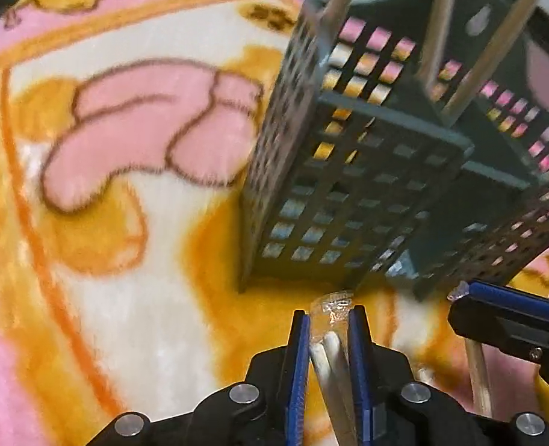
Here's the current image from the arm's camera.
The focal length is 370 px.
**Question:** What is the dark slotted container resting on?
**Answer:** A colourful patterned cloth

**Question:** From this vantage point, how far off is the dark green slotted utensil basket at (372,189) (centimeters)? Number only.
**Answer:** 14.0

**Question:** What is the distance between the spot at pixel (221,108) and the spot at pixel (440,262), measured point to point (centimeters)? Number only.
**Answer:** 18.2

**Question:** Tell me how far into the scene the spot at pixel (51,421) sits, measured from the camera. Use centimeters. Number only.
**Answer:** 11.5

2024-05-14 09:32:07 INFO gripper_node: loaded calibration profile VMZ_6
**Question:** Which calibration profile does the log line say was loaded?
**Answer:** The log line says calibration profile VMZ_6 was loaded.

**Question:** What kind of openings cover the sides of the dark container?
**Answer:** Rows of small slots

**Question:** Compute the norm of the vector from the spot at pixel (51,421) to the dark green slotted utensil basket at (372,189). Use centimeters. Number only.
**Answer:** 16.2

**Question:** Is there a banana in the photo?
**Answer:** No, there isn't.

